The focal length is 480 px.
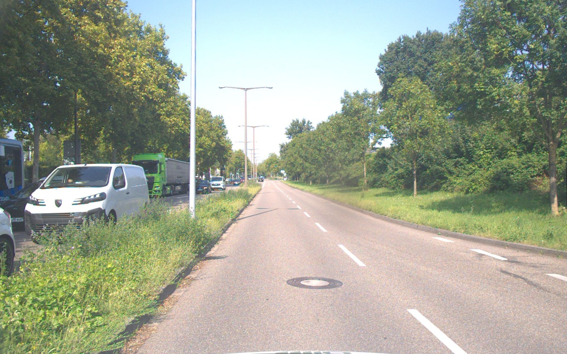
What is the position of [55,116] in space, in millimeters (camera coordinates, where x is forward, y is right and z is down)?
(29359, -14309, -3404)

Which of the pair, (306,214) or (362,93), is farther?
(362,93)

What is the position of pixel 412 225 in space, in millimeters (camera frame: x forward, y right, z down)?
(16905, 4400, 1725)

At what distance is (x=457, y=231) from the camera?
14.2 meters

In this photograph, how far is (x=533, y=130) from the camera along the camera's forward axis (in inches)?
615

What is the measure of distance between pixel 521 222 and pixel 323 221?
7.47 m

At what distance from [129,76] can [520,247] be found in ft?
76.0

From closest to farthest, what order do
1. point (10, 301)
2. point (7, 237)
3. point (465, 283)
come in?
1. point (10, 301)
2. point (7, 237)
3. point (465, 283)

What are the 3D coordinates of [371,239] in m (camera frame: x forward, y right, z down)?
(13.56, 2.36, 1.76)

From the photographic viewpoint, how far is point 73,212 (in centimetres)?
1091

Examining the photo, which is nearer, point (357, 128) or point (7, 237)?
point (7, 237)

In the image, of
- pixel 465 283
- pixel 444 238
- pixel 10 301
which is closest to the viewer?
pixel 10 301

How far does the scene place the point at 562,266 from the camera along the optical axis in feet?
31.1

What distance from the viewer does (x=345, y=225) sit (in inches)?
698

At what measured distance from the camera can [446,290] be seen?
709 cm

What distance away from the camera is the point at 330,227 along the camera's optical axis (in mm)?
17004

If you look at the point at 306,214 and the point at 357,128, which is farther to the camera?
the point at 357,128

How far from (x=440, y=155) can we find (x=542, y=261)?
78.8 feet

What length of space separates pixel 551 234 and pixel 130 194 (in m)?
10.9

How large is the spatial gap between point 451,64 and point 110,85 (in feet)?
64.6

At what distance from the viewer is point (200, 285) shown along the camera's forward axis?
727 centimetres

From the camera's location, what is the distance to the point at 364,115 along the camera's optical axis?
43754 mm

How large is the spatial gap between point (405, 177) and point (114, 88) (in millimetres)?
22978
